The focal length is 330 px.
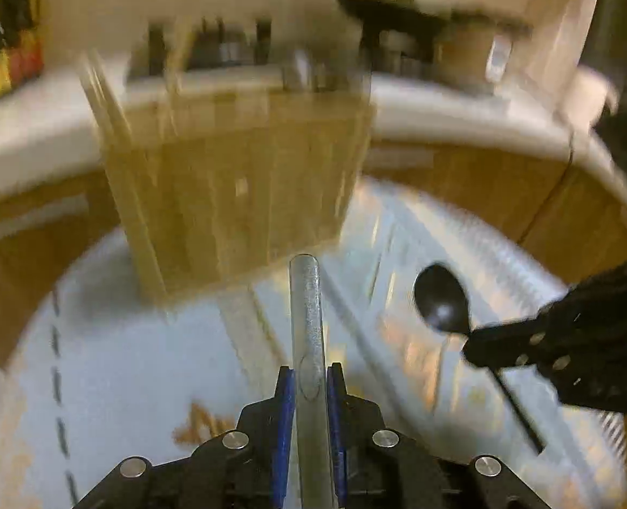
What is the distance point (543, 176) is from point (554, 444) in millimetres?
726

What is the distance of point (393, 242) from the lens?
0.334 meters

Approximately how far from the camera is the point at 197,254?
0.224 meters

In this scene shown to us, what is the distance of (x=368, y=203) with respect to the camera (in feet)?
1.232

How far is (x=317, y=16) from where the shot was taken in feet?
2.507

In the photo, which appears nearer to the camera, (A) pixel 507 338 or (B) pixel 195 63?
(A) pixel 507 338

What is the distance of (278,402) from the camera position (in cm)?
9.6

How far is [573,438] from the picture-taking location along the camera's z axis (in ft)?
0.641

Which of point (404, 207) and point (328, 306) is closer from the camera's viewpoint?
point (328, 306)

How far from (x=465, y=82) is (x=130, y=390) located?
3.587 feet

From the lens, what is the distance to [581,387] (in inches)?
3.15

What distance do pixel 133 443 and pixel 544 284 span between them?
450 mm

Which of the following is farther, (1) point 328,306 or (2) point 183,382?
(1) point 328,306

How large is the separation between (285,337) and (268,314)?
0.079 ft

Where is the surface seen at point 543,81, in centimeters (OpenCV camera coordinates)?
(94.5, -76.6, 100.6)

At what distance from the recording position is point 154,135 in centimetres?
14.9

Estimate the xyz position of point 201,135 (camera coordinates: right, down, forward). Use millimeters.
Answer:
(-60, -66, 164)

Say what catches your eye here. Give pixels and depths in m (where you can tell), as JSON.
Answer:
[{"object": "clear plastic spoon", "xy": [313, 348]}, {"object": "white counter", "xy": [16, 121]}, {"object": "wooden cabinet fronts", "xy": [475, 180], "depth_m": 0.598}]
